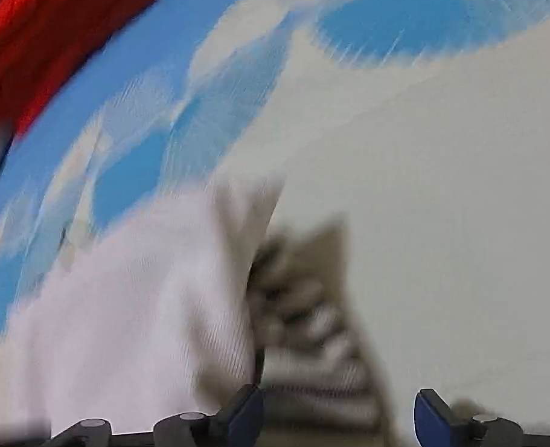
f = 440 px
point (251, 124) rearward offset from point (378, 191) (centimetres) = 10.8
point (105, 202) depth value (centimetres) = 46.0
dist point (452, 224) to point (104, 188) (centimetres) = 38.6
point (452, 224) camera depth (centimetres) = 20.9
closest to lens, point (104, 188) or point (393, 65) = point (393, 65)
line length point (320, 205) to point (251, 124) (centimetres) = 12.0
